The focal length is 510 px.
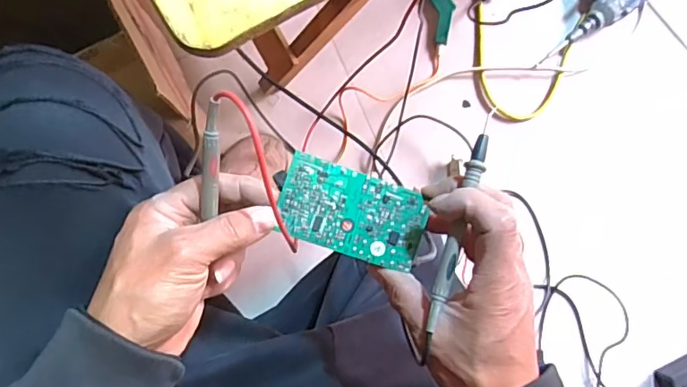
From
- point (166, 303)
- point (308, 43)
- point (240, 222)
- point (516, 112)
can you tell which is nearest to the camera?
point (166, 303)

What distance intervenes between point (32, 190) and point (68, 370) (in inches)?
4.38

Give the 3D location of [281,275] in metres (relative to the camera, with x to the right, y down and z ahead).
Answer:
(-0.105, 0.140, 0.870)

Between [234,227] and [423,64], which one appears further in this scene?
[423,64]

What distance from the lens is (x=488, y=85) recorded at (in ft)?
2.924

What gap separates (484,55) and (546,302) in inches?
17.43

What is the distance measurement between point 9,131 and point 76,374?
0.149 metres

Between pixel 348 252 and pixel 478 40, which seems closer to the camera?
pixel 348 252

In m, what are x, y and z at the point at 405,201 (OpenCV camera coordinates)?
(0.042, 0.005, 0.348)

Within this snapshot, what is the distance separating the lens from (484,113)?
35.32 inches

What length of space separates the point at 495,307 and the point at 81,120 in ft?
0.907

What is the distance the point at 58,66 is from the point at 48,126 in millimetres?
44

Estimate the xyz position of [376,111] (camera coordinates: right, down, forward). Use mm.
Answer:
(56, -139, 876)

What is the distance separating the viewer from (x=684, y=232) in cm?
105.7

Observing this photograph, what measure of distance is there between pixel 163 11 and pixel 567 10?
811 mm

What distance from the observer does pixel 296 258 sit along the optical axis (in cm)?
87.1

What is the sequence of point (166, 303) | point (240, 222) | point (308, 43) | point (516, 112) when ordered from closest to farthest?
1. point (166, 303)
2. point (240, 222)
3. point (308, 43)
4. point (516, 112)

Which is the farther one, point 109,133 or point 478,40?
point 478,40

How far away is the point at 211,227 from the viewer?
30.9 centimetres

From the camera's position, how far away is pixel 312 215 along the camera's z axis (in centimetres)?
34.3

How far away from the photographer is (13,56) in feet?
1.079

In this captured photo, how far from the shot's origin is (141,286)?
0.938 ft

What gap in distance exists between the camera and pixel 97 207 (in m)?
0.329
